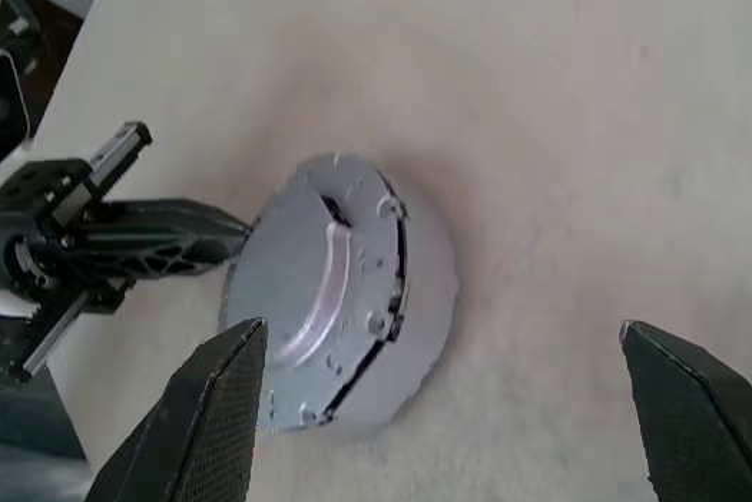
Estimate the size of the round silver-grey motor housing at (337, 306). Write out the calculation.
Real size ≈ 8.7 cm
Opposite edges: (269, 431), (404, 185)
Size in the image = √((404 - 269)² + (431 - 185)²) = 281 px
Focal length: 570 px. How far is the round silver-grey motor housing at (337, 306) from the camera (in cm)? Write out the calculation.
Depth = focal length × real size / size in the image = 570 × 8.7 / 281 = 17.6 cm
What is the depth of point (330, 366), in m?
0.163
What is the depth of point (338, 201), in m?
0.181
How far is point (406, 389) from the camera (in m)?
0.173
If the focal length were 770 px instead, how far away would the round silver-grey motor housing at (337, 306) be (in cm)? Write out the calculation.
Depth = focal length × real size / size in the image = 770 × 8.7 / 281 = 23.8 cm
